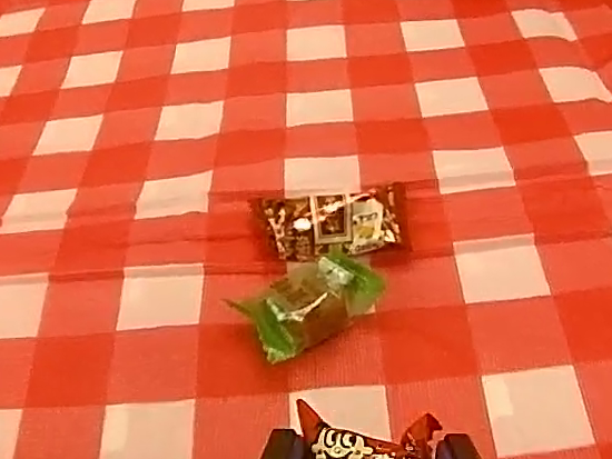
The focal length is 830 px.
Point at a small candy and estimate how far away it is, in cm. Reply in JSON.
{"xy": [331, 290], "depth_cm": 24.5}
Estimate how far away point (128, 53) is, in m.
0.389
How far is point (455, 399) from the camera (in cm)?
23.0
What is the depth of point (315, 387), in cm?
23.6
